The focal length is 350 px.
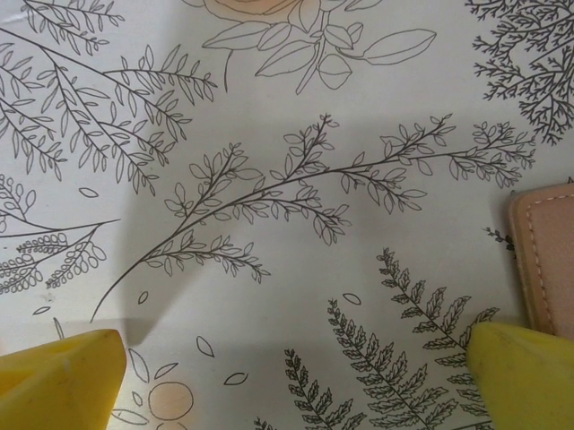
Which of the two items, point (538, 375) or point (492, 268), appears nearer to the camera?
point (538, 375)

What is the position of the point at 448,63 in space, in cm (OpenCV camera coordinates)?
(4.4, -4.2, 9.5)

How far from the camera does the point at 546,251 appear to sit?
0.295ft

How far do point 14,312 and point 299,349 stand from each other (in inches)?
3.25

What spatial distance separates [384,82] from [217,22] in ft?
0.164

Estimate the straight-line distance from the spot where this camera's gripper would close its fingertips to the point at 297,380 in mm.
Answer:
11

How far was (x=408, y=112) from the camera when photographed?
3.75 inches

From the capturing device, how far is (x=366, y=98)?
0.096 meters

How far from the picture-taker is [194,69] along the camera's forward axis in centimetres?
9.9

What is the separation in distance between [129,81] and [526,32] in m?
0.111

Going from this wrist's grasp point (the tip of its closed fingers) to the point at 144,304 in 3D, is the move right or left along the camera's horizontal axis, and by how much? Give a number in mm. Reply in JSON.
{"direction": "left", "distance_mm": 43}

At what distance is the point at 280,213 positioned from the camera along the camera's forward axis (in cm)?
9.7

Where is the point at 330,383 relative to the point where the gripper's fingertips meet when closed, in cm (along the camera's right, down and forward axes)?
(0.9, 1.2, 0.1)

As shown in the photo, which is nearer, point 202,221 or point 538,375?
point 538,375

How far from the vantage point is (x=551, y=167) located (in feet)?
0.305

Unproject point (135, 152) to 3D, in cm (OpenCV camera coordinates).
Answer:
(-4.4, -1.8, 9.9)

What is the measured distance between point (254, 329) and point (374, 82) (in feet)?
0.248

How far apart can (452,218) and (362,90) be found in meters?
0.043

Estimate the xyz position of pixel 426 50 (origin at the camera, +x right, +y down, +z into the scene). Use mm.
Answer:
(38, -45, 95)

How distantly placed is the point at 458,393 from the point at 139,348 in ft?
0.291

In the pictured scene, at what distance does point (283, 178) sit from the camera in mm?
97

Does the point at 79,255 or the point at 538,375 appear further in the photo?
the point at 79,255

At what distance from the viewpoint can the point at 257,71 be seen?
98 mm

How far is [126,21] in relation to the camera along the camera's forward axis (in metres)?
0.100

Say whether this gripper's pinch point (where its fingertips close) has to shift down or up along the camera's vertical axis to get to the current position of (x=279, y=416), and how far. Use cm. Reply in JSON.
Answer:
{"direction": "down", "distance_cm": 2.1}
